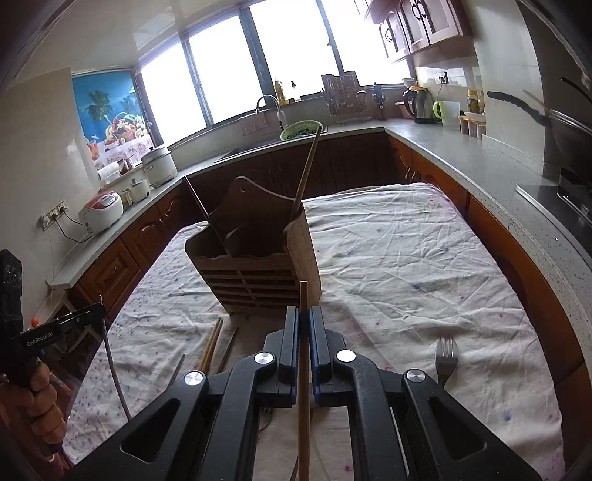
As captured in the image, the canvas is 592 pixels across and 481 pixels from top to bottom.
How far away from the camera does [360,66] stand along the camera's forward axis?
55.25 inches

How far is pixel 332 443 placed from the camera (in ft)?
0.528

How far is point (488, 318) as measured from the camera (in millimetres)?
204

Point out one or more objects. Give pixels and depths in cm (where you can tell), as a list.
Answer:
- grey counter (500, 178)
- wooden chopstick (303, 374): 10.4 cm
- holder (259, 266): 24.7 cm

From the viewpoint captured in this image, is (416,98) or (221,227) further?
(416,98)

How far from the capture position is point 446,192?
1.829 ft

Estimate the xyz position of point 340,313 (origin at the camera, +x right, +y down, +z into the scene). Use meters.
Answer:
(0.052, 0.078, 0.291)

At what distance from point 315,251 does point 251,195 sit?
184mm

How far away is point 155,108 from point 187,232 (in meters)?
2.212

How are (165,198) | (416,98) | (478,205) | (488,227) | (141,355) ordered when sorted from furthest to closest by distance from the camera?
(165,198)
(416,98)
(478,205)
(488,227)
(141,355)

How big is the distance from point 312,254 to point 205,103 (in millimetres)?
2246

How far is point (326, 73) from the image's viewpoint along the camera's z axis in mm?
1486

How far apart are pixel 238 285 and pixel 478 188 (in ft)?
1.617

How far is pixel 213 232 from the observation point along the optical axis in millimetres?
301

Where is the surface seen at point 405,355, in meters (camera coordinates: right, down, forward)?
(0.117, 0.113, 0.218)

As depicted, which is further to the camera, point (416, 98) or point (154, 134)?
point (154, 134)

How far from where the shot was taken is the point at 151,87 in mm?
1551

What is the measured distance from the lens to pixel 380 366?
0.217 meters
